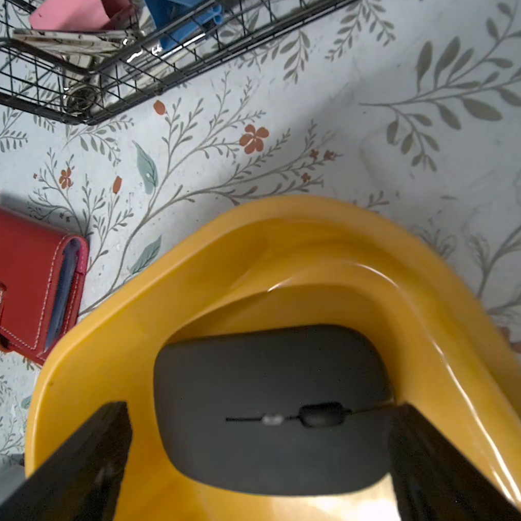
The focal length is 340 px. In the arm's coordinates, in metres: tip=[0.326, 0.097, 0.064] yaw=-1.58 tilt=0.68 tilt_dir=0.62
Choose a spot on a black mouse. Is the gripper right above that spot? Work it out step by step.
Black mouse: at (273, 403)
Where the gripper would land: (304, 378)
Gap right in the image ≈ -0.012 m
Gap up in the image ≈ -0.011 m
Image right, in the arm's axes = (cos(yaw), sin(yaw)) = (cos(-1.58), sin(-1.58)) = (-0.009, -1.000)
Image up, in the arm's axes = (-sin(yaw), cos(yaw)) = (1.000, -0.009)
Move = gap right × image right + gap up × image up = -0.012 × (-0.009, -1.000) + (-0.011) × (1.000, -0.009) = (-0.011, 0.012) m
New position = tip + move = (0.326, 0.097) + (-0.011, 0.012) = (0.315, 0.109) m
Distance to move = √((-0.011)² + 0.012²) = 0.016 m
Lined up (within 0.02 m)? 0.016 < 0.02, so yes
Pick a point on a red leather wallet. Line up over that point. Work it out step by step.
Red leather wallet: at (24, 262)
Where the gripper would land: (304, 378)
Gap right in the image ≈ -0.177 m
Gap up in the image ≈ 0.036 m
Image right, in the arm's axes = (cos(yaw), sin(yaw)) = (cos(-1.58), sin(-1.58)) = (-0.009, -1.000)
Image up, in the arm's axes = (-sin(yaw), cos(yaw)) = (1.000, -0.009)
Move = gap right × image right + gap up × image up = -0.177 × (-0.009, -1.000) + 0.036 × (1.000, -0.009) = (0.038, 0.177) m
New position = tip + move = (0.326, 0.097) + (0.038, 0.177) = (0.364, 0.274) m
Distance to move = √(0.038² + 0.177²) = 0.181 m
Lined up before the move (within 0.02 m)? 0.181 ≥ 0.02, so no
